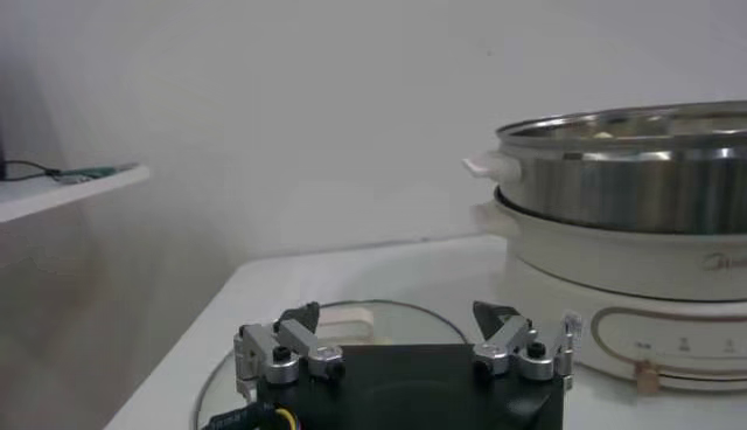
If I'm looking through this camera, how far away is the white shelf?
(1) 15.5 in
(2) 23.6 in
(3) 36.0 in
(1) 15.5 in
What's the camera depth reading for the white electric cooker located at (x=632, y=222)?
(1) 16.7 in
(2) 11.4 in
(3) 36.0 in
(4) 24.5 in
(2) 11.4 in
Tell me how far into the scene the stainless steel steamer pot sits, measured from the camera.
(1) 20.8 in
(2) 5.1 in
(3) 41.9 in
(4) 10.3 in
(4) 10.3 in
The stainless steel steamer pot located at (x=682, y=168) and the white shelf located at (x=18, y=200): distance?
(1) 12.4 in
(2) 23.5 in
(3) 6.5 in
(2) 23.5 in
